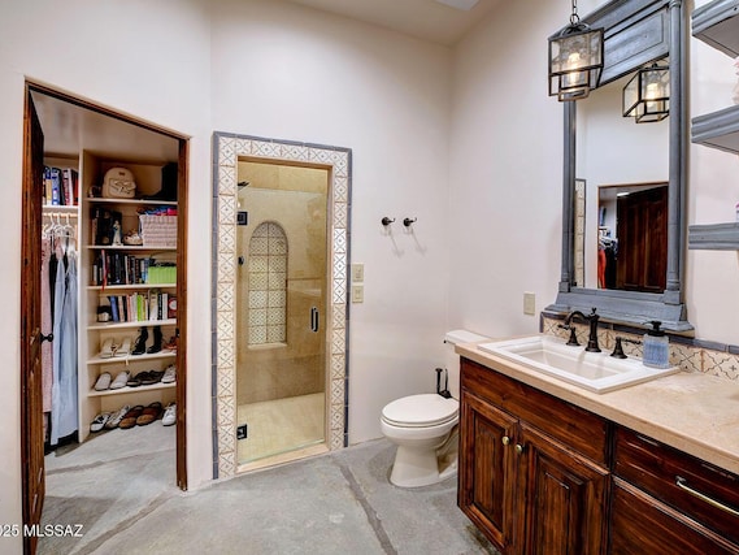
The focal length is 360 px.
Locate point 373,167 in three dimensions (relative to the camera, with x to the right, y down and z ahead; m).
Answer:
(0.04, -0.80, 2.61)

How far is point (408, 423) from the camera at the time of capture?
81.4 inches

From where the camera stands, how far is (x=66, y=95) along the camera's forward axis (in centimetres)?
159

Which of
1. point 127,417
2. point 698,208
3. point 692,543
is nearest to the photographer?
point 692,543

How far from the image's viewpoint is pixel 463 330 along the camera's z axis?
2636 millimetres

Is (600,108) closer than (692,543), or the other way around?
(692,543)

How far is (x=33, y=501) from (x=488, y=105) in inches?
127

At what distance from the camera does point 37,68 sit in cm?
147

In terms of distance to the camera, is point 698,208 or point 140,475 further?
point 140,475

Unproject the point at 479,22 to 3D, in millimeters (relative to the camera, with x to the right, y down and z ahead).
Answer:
(778, -1781, 2487)

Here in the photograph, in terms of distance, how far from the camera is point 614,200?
164cm

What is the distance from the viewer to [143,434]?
2888 millimetres

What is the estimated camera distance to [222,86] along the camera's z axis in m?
2.22

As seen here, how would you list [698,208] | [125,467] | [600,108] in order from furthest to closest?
[125,467], [600,108], [698,208]

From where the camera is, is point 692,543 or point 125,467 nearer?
point 692,543

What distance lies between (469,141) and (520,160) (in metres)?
0.57

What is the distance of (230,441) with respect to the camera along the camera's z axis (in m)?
2.31

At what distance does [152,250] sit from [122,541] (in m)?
2.25

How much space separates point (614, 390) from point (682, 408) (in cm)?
18

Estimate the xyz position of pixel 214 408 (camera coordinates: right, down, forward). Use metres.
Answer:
(-0.94, 0.80, 2.26)

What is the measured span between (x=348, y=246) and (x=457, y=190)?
0.96 meters

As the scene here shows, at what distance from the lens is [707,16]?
1077mm

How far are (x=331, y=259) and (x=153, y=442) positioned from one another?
192 centimetres
